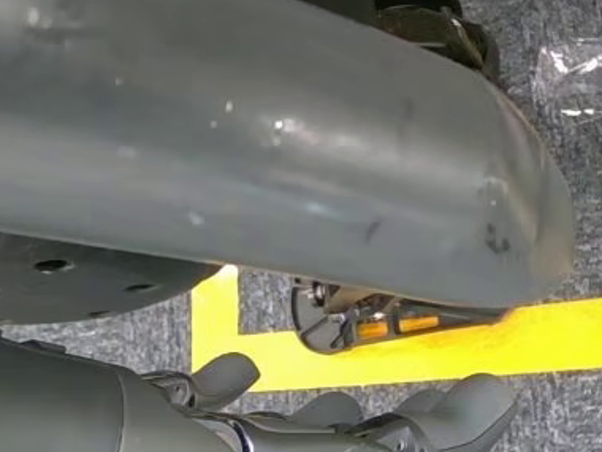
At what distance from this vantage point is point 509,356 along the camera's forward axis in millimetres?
642

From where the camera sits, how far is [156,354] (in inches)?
32.80

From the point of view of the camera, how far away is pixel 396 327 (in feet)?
2.25

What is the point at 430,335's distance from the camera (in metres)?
0.69

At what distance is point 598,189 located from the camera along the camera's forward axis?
63.9 cm

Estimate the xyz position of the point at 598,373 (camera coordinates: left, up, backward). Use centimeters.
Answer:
(-26.9, -13.3, -60.3)

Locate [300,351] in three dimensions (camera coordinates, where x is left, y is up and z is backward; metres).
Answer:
(0.000, -0.137, -0.746)

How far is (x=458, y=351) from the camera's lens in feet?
2.19

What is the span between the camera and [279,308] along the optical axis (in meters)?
0.77

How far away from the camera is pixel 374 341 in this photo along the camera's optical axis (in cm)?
69.7

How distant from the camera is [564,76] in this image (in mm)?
674

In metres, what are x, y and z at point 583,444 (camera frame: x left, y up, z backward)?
(-0.253, -0.195, -0.595)
